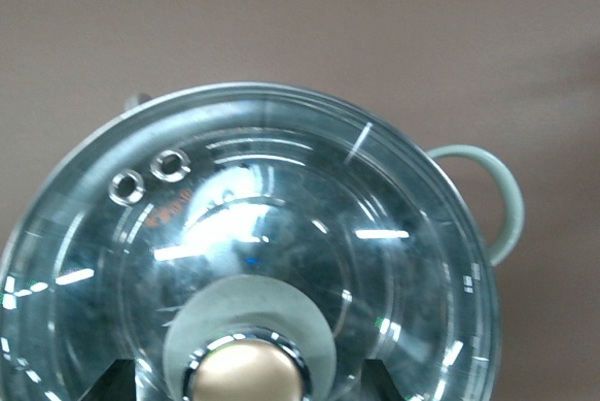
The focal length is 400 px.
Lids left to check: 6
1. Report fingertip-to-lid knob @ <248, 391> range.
It measures 2.7cm.
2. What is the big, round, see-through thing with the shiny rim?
A glass pot lid.
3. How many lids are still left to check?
There are 6 lids left to check.
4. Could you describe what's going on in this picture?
A pot with a clear glass lid sits on a plain brownish surface, seen from above. Bright light reflects off the glass, and a pale curved handle sticks out on the right. The dark tips of what look like gripper fingers show at the bottom edge.
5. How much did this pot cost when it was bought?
Can't tell from the photo.
